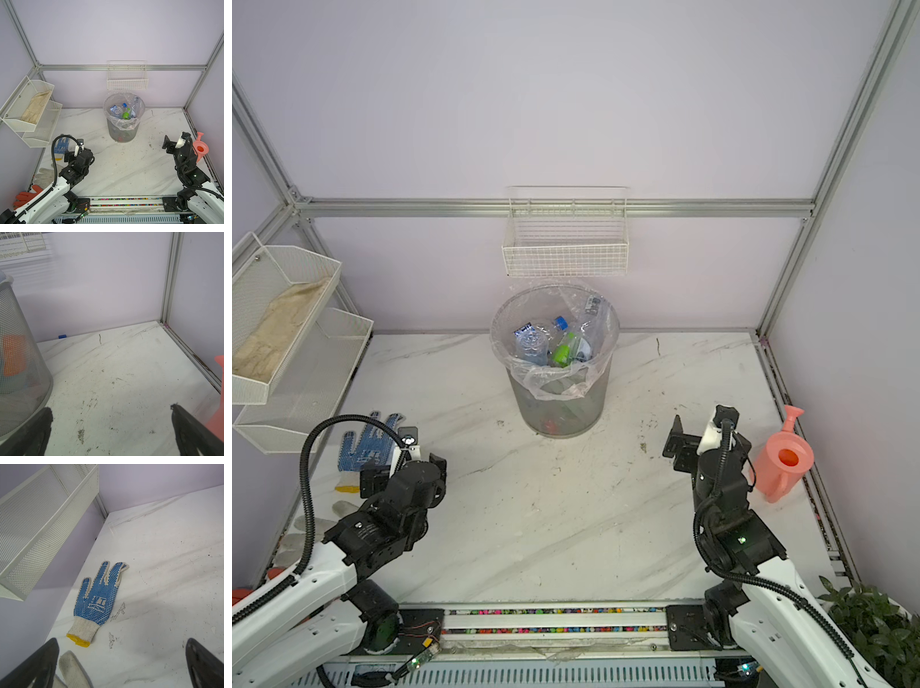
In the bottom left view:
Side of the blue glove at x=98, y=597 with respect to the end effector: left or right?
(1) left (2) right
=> 1
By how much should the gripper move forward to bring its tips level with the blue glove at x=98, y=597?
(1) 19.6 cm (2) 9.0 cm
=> 1
